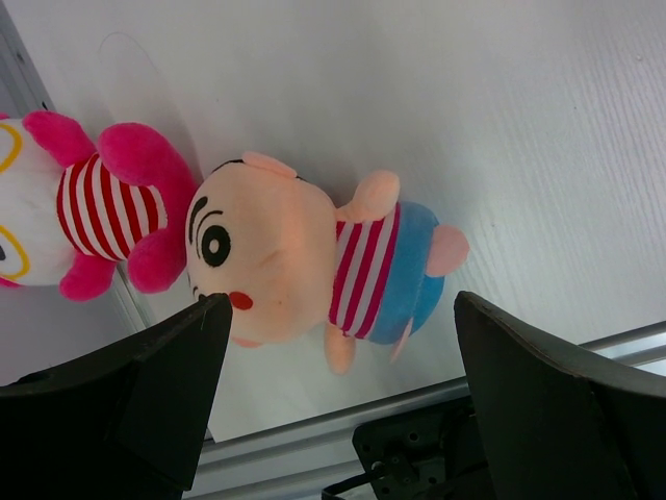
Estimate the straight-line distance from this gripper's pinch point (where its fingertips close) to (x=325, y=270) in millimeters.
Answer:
81

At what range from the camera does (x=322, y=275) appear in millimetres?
228

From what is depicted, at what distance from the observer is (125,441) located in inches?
3.12

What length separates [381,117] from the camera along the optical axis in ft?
0.914

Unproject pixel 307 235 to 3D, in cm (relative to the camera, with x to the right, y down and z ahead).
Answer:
(-1.7, -0.8, 22.1)

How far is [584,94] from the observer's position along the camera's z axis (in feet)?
0.822

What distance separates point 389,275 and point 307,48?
169 millimetres

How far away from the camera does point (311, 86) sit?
284 millimetres

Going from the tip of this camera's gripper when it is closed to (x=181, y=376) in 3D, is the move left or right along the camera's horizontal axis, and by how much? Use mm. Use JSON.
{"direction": "left", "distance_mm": 42}

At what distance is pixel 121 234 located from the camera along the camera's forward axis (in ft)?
0.912

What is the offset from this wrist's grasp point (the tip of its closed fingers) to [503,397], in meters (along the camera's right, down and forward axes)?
(0.041, 0.018, -0.046)

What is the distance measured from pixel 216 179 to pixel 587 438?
20.4 cm

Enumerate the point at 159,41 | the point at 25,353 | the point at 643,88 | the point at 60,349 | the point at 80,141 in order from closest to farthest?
the point at 643,88
the point at 80,141
the point at 159,41
the point at 25,353
the point at 60,349

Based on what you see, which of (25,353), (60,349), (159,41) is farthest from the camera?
(60,349)

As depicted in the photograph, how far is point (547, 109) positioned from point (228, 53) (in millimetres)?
222

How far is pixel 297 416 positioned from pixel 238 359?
0.225ft

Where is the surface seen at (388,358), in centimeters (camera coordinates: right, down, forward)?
(3.9, 8.4, 31.5)

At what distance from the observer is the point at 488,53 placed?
25.7 cm

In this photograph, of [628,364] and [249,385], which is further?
[249,385]

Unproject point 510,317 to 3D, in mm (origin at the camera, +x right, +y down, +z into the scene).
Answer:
(49, 19, 114)

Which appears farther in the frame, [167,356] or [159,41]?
[159,41]

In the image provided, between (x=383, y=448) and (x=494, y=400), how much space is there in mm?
247

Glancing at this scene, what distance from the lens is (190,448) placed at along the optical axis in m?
0.112

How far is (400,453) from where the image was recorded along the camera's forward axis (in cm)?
32.3

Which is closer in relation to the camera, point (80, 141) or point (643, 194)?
point (643, 194)

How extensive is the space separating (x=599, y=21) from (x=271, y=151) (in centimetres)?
22.4

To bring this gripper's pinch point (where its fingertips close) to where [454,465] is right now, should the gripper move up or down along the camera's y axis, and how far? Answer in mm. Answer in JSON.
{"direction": "down", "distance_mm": 120}
